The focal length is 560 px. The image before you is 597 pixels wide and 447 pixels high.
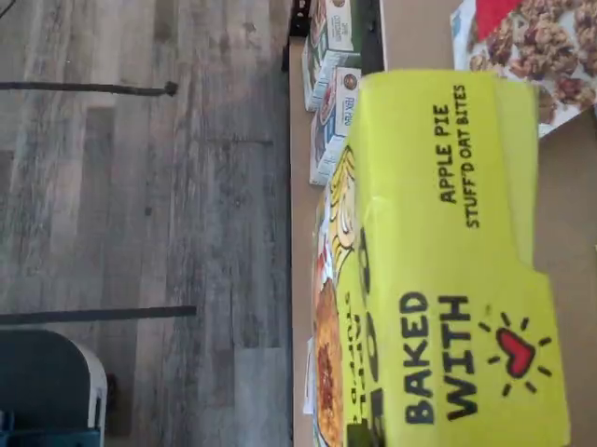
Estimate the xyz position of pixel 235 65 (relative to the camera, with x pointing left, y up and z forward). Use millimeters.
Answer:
(154, 366, 1229)

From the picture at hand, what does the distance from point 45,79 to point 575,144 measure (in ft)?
3.534

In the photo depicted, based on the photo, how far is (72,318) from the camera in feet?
3.333

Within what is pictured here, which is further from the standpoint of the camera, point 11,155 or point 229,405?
point 11,155

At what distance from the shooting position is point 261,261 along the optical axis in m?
1.095

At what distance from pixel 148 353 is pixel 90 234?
0.254m

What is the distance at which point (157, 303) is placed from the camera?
104.3 cm

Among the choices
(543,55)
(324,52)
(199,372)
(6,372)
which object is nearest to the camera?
(543,55)

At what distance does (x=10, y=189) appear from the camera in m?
1.078

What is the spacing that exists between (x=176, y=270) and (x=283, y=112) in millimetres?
408

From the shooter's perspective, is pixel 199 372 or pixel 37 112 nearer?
pixel 199 372

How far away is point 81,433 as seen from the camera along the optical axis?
2.058 feet

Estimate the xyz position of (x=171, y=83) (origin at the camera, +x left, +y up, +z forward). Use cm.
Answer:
(28.7, 31.9, 119.7)

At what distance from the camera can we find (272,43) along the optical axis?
1259 mm

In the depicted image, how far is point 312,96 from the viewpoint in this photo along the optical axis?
1.057 metres

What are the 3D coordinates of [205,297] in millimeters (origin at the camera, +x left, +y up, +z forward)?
(190, -120, 1058)

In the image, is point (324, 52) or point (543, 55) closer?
point (543, 55)

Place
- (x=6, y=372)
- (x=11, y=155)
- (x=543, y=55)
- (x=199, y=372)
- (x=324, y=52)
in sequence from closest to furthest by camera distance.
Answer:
(x=543, y=55)
(x=6, y=372)
(x=324, y=52)
(x=199, y=372)
(x=11, y=155)

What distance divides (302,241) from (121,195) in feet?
1.214

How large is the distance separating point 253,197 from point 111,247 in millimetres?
287

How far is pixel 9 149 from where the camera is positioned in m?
1.105

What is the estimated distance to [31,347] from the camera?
670mm

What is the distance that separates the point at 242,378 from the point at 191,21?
0.782m
